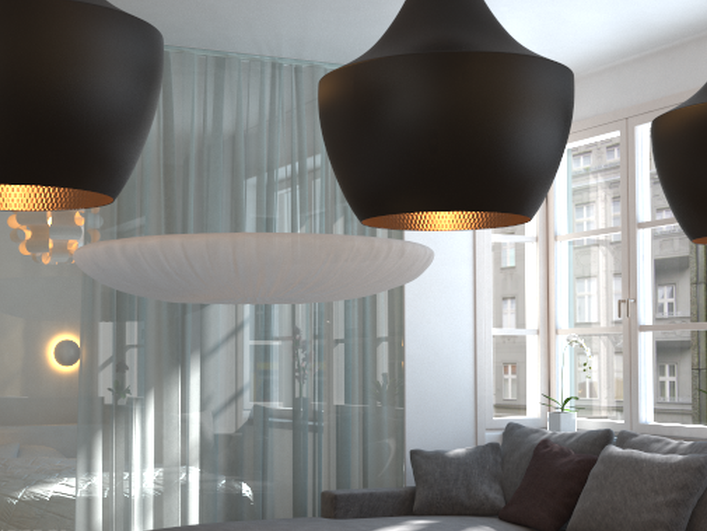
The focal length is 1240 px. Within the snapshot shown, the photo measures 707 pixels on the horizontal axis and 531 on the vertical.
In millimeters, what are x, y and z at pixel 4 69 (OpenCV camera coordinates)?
(-432, -243, 1516)

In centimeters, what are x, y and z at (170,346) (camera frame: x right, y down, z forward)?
(-91, 40, 609)

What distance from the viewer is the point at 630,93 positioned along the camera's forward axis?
6.63m

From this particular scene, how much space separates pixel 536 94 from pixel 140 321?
439 cm

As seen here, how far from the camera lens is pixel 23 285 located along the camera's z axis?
227 inches

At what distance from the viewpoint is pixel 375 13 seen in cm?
573

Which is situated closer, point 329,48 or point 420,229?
point 420,229

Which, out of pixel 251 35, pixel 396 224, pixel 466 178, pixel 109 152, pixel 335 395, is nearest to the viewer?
pixel 109 152

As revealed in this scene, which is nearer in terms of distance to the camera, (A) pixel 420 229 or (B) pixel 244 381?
(A) pixel 420 229

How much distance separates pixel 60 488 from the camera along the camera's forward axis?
19.0ft

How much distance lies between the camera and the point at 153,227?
6097mm

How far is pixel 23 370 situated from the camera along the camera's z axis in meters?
5.74

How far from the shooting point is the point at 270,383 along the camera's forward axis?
6.33 m

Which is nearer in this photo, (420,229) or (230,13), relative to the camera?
(420,229)

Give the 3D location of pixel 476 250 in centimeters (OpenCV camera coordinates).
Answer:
(68, -8, 697)

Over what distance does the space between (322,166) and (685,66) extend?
1.87 metres

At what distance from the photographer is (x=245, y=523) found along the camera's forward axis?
18.9 feet

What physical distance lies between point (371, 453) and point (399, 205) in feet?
15.7

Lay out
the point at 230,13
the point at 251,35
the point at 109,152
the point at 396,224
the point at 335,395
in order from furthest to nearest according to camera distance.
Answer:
the point at 335,395 → the point at 251,35 → the point at 230,13 → the point at 396,224 → the point at 109,152

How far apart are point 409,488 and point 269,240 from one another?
7.76ft

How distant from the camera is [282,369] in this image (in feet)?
20.9

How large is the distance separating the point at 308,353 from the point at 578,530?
1729 mm

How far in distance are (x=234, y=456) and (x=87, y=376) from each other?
2.85ft
